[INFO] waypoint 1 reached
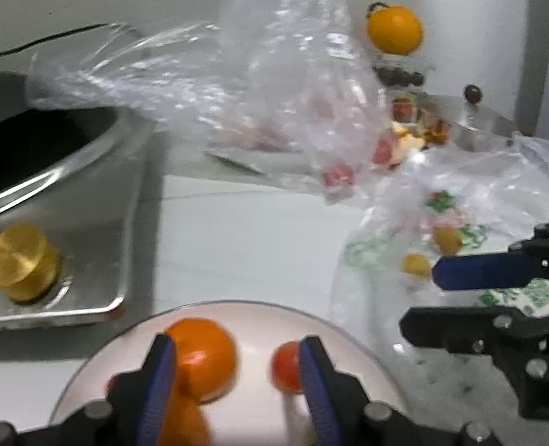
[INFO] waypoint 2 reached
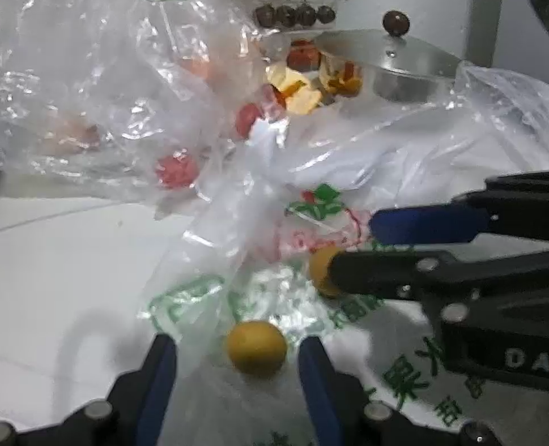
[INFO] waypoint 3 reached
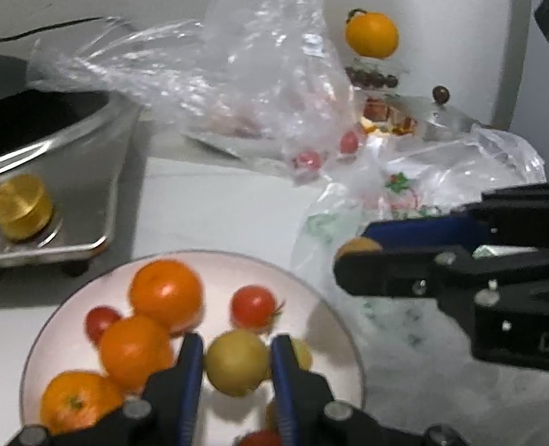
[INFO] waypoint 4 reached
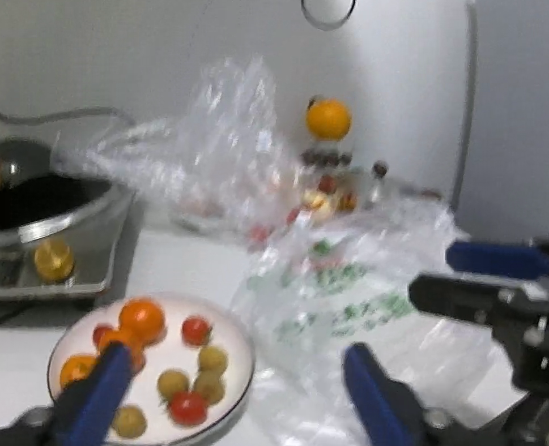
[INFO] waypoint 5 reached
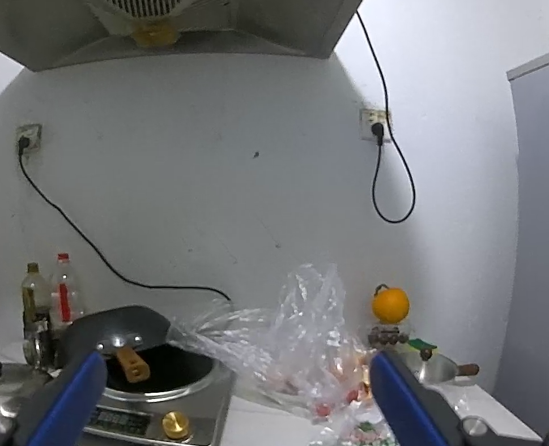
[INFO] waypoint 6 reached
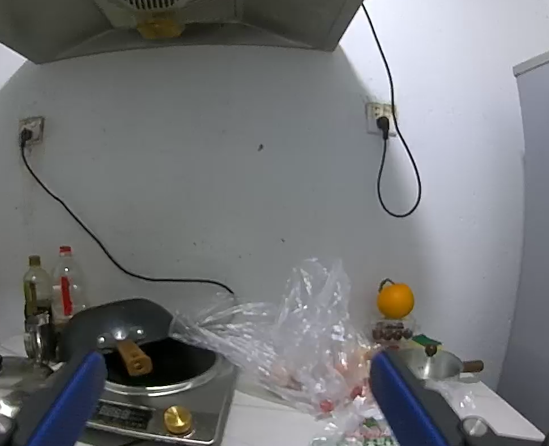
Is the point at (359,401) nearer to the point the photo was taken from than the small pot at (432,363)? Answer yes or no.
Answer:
Yes
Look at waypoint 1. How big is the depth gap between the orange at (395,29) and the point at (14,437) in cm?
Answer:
42.6 centimetres
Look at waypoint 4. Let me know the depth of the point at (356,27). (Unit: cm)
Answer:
76.4 centimetres
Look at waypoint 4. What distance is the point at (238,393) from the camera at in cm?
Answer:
23.8 centimetres
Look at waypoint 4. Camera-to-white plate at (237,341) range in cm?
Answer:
29.5 centimetres
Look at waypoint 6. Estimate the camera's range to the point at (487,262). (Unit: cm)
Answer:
96.1 centimetres
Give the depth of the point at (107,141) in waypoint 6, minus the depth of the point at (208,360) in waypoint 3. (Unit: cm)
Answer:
74.1 centimetres
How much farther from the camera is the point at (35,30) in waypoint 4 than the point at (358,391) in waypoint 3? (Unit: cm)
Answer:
37.7 centimetres
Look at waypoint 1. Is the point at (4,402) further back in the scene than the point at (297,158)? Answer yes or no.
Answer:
No
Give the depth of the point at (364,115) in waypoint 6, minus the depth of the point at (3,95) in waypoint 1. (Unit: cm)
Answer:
63.9 centimetres
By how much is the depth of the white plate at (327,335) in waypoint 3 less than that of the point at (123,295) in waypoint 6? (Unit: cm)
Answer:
68.6 centimetres
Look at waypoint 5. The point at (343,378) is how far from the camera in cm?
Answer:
62.8 centimetres
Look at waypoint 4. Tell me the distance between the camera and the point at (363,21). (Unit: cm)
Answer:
76.3 centimetres
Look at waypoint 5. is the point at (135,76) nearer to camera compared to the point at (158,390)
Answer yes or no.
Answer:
No
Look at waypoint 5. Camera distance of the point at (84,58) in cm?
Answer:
82.8 centimetres
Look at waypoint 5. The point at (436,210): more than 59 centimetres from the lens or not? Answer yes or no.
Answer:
Yes
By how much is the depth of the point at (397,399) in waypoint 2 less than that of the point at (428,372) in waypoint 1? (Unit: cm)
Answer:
5.0 centimetres
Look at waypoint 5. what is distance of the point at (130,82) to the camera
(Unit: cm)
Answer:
86.3 centimetres
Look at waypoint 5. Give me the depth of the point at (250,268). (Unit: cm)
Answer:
90.6 centimetres
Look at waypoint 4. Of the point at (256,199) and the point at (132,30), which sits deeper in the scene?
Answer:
The point at (132,30)
